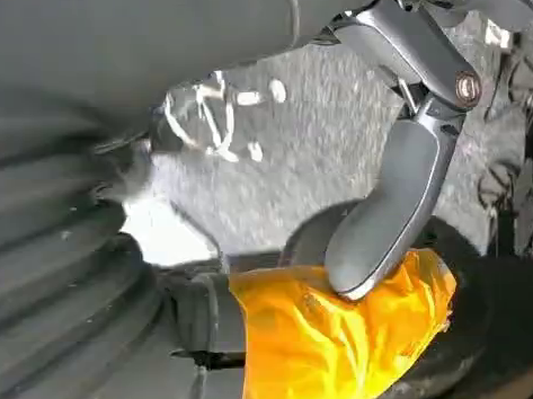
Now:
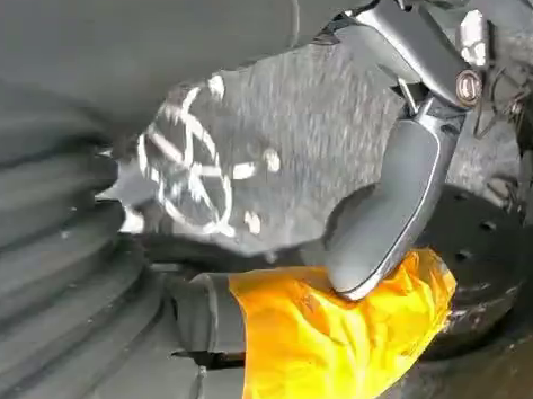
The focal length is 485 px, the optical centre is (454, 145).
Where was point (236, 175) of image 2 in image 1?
[243, 107]
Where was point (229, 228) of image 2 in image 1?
[230, 154]
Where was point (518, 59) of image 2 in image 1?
out of view
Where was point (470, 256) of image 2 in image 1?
hidden
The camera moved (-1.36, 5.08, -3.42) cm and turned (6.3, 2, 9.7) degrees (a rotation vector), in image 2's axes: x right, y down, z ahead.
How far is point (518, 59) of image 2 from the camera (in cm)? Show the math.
Match in image 1: out of view, so can't triangulate
Depth ≈ 74.1 cm
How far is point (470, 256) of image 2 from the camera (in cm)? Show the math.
Match in image 1: hidden, so can't triangulate
Depth ≈ 26.0 cm
